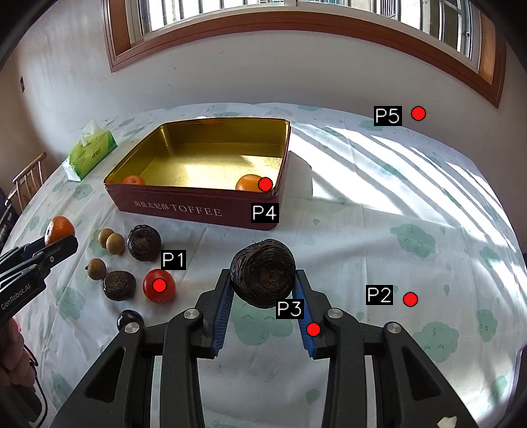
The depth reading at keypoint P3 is 7.0 cm.
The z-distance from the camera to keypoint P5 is 42.4 cm.
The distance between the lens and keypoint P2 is 14.9 cm.
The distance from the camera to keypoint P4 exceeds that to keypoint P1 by 6.6 cm.
